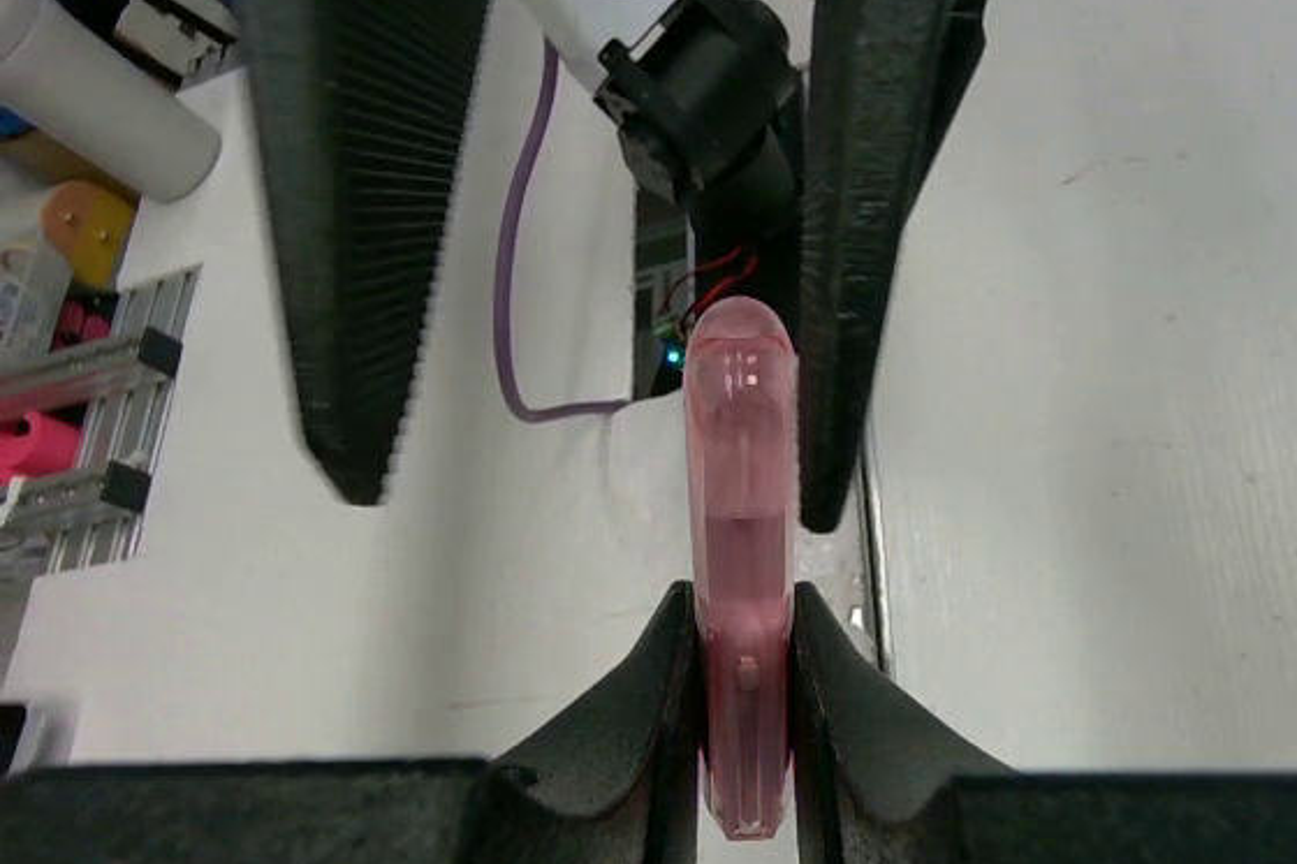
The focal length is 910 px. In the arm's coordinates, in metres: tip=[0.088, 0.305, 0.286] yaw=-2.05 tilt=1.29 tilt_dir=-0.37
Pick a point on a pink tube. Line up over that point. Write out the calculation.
Pink tube: at (744, 473)
Going straight down, the gripper lands at: (750, 573)
Gap right in the image: about 0.014 m
Gap up in the image: about 0.001 m
Image right, in the arm's axes = (cos(yaw), sin(yaw)) = (cos(-2.05), sin(-2.05)) = (-0.461, -0.887)
Image up, in the arm's axes = (-sin(yaw), cos(yaw)) = (0.887, -0.461)
Move = gap right * image right + gap up * image up = 0.014 * (-0.461, -0.887) + 0.001 * (0.887, -0.461) = (-0.006, -0.013) m
Target = tip + move = (0.088, 0.305) + (-0.006, -0.013) = (0.082, 0.292) m
Length of the move = sqrt((-0.006)^2 + (-0.013)^2) = 0.014 m
Lined up before the move (within 0.02 m)? 0.014 < 0.02, so yes
